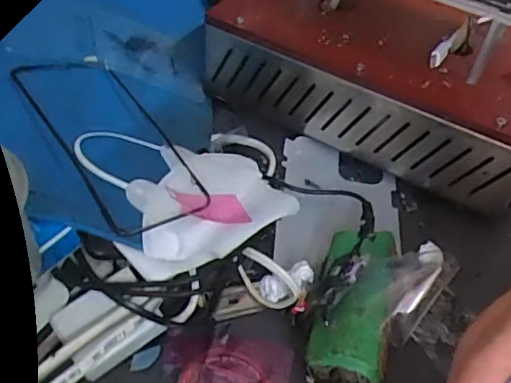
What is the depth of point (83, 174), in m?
0.35
